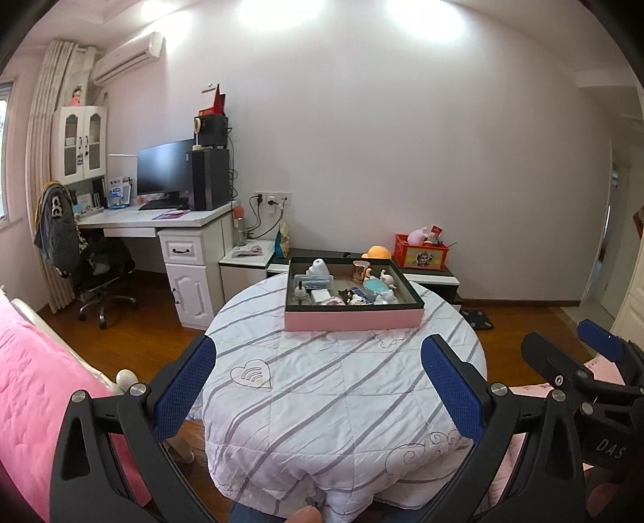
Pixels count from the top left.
Prompt: The surface at (178, 274) or the surface at (242, 342), farther from camera?
Response: The surface at (178, 274)

Prompt: Please tell me the depth of the surface at (245, 64) as seen from the camera.
Response: 1.25 m

Prompt: Of the surface at (285, 165) and the surface at (220, 362), which lies nearer to the camera?
Response: The surface at (220, 362)

Prompt: If I'm looking through this camera, how far away is the surface at (283, 153)?
Response: 1.50 m

Prompt: If I'm looking through this camera, how far away is the surface at (339, 108)?
Response: 1.36 m

